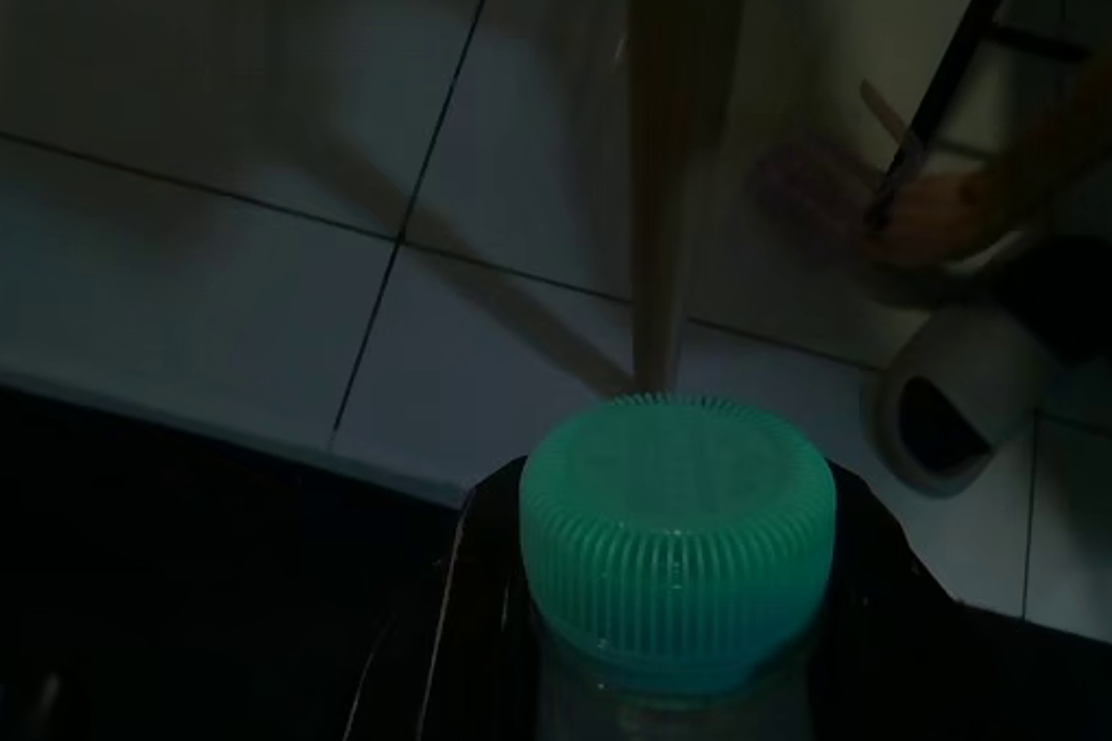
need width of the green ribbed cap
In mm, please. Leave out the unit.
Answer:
25
